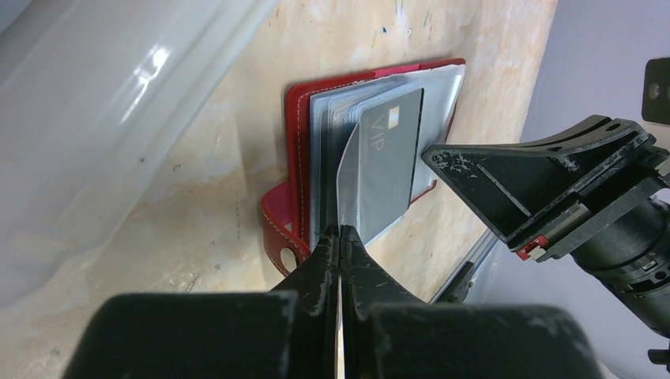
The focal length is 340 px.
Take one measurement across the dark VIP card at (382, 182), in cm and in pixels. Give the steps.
Actual size ≈ 8.7 cm
Edge pixels: (376, 234), (392, 98)
Size in pixels = sqrt((392 - 376)^2 + (234 - 98)^2) = 137 px
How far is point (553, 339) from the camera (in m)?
0.030
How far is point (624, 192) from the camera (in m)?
0.192
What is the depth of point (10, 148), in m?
0.078
